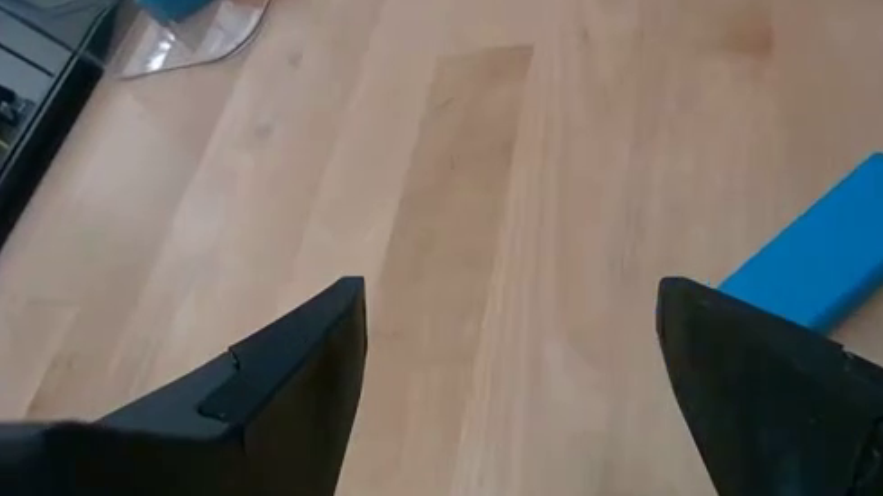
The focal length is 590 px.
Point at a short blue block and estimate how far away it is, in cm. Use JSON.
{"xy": [808, 278], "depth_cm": 15.5}
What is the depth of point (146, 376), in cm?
26.3
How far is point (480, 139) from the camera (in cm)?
24.8
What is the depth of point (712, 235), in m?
0.186
